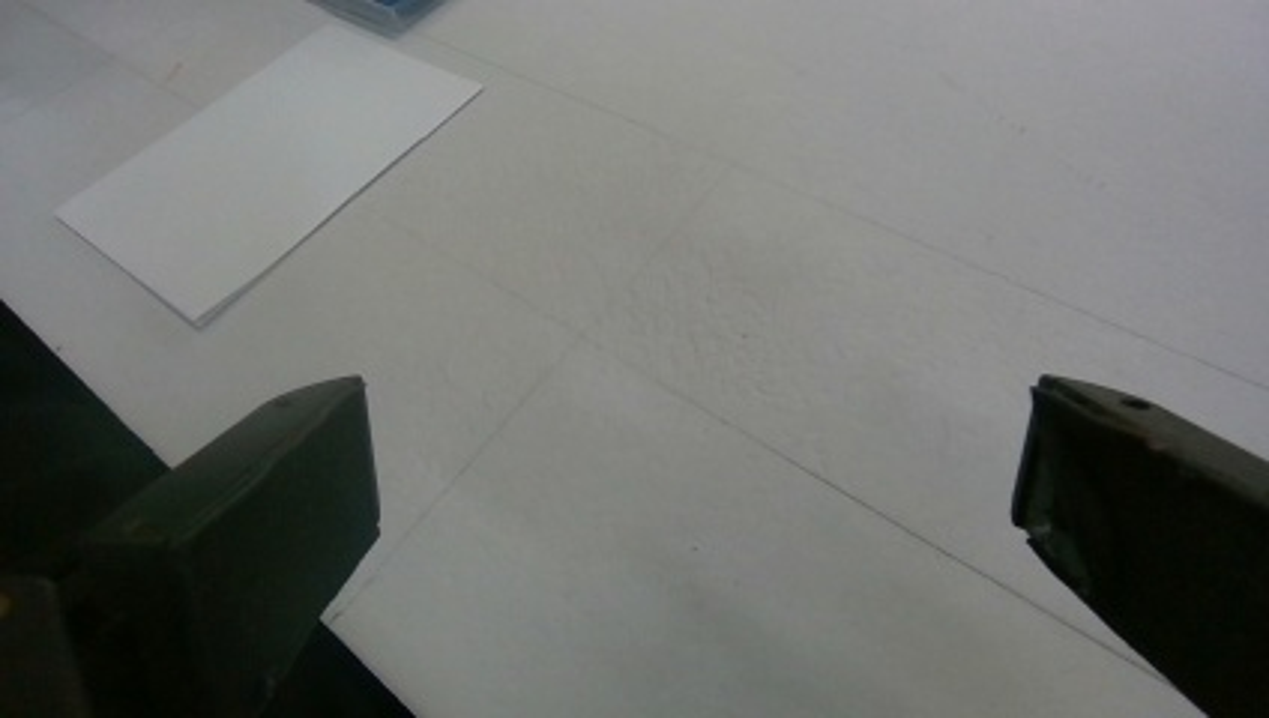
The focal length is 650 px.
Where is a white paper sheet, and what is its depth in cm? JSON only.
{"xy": [208, 204], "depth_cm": 25.7}
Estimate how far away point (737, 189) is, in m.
0.237
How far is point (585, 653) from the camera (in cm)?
16.2
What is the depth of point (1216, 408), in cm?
17.9
